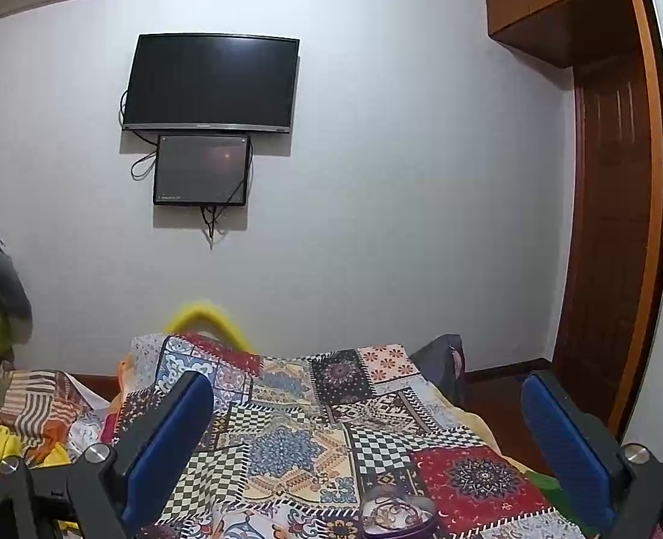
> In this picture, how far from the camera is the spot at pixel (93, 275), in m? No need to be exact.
1.4
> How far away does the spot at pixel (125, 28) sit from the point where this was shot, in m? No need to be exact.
1.2
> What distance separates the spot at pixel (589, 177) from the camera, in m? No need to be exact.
1.7
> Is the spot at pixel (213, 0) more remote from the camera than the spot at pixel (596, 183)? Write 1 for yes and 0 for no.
0
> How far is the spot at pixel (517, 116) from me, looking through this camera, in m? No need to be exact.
1.8
